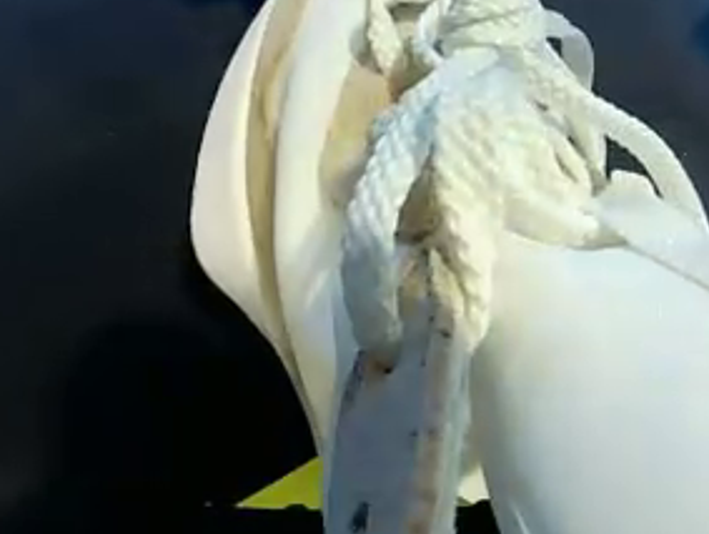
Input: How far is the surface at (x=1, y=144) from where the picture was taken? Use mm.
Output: Maybe 177 mm.
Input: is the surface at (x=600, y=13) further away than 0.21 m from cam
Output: Yes
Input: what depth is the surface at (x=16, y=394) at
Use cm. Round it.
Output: Roughly 15 cm.
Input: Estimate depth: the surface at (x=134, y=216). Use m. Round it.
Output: Looks like 0.18 m.
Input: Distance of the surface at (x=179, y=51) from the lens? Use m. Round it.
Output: 0.21 m or so.
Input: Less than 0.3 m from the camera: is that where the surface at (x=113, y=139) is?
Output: Yes
